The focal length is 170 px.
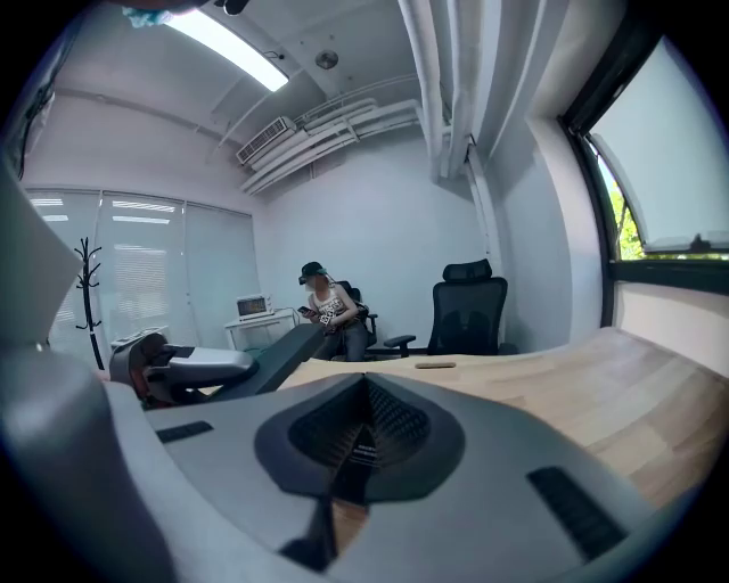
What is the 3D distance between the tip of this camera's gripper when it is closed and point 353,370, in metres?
0.429

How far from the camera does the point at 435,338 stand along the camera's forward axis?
1.069 m

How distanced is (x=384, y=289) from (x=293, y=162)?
79.68 inches

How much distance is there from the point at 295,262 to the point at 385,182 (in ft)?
5.232

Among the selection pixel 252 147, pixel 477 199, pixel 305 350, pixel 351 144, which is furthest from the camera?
pixel 351 144

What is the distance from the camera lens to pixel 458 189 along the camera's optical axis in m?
1.541

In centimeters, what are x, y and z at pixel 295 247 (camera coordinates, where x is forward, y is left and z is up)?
(233.2, 97.1, 59.2)

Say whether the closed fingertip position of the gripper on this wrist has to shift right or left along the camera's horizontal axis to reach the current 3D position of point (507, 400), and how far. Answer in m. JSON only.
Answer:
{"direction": "right", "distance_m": 0.281}

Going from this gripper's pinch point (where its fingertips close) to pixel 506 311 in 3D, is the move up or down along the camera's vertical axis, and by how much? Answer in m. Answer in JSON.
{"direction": "down", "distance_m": 0.147}

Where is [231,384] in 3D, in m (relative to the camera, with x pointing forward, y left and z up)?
(0.114, 0.112, -0.081)

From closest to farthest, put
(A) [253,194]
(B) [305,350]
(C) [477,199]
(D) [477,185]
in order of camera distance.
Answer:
(B) [305,350]
(D) [477,185]
(C) [477,199]
(A) [253,194]

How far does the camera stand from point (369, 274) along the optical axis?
198.9 centimetres

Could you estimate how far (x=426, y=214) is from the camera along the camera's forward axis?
169.5cm

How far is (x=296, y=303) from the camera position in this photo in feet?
7.847

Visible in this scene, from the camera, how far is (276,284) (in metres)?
2.503

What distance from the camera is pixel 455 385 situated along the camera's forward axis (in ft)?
1.089

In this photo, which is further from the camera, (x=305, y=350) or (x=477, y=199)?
(x=477, y=199)

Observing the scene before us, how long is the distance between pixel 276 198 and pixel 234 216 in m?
0.733

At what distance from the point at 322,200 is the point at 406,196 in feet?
3.610

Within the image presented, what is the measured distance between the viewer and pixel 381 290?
6.417ft

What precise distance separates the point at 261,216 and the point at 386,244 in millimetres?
2216

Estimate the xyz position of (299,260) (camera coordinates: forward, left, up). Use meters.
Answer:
(2.323, 0.908, 0.406)

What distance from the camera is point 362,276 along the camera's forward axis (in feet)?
6.626

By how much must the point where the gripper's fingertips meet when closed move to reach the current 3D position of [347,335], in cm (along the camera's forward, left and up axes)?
(125.6, 11.9, -32.4)

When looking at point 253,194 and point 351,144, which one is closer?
point 351,144

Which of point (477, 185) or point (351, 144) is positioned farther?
point (351, 144)

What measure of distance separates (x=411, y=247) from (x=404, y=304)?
2.059 feet
